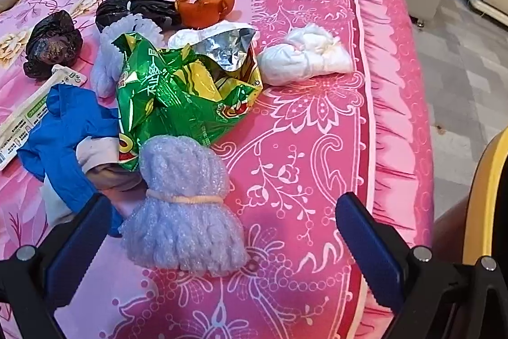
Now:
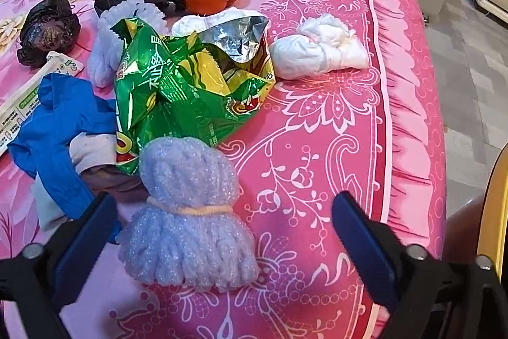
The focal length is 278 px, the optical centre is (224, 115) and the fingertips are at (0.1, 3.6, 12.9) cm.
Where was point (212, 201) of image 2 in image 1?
[203, 191]
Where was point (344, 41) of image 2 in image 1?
[327, 48]
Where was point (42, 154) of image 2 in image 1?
[50, 157]
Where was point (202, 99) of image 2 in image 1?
[194, 104]
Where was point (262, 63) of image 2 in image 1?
[250, 71]
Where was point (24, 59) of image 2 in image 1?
[30, 72]
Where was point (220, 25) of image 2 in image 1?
[212, 38]
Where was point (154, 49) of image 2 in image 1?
[151, 60]
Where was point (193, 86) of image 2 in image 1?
[186, 93]
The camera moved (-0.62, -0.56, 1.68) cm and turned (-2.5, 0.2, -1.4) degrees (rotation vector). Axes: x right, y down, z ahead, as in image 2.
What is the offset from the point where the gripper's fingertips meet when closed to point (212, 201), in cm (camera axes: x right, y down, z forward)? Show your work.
Same point in image 1: (203, 191)
Lens distortion: small
Corrected for the turn = (203, 191) rotated by (2.5, -0.2, 1.4) degrees = (201, 178)
Shift in y = 178 - 201 = -23 px
Pixels from centre = 178 - 115 = 63 px
Depth = (focal length · move down - pixels from centre · move ahead) / shift = (278 · (-0.56) - 63 · 1.68) / (-23) = (-155.68 - 105.84) / (-23) = -261.52 / (-23) = 11.4 cm
Right of the camera = (x - centre x) · depth / focal length = (212 - 224) · 11.4 / 278 = -0.5 cm
Down from the camera = (y - centre y) · depth / focal length = (201 - 115) · 11.4 / 278 = 3.5 cm
From the fingertips = (right, down, depth) - fingertips = (-0.5, 3.5, 11.4) - (0.1, 3.6, 12.9) = (-0.6, -0.1, -1.5) cm
Between the fingers? yes
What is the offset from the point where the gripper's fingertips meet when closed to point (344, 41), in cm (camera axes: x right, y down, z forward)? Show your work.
Same point in image 1: (327, 48)
Lens distortion: too large to triangulate
Estimated depth ≈ 19.3 cm
Right of the camera ≈ 9.1 cm
Down from the camera ≈ -5.6 cm
From the fingertips = (right, down, depth) - fingertips = (9.1, -5.6, 19.3) - (0.1, 3.6, 12.9) = (9.0, -9.2, 6.4) cm
Between the fingers? no
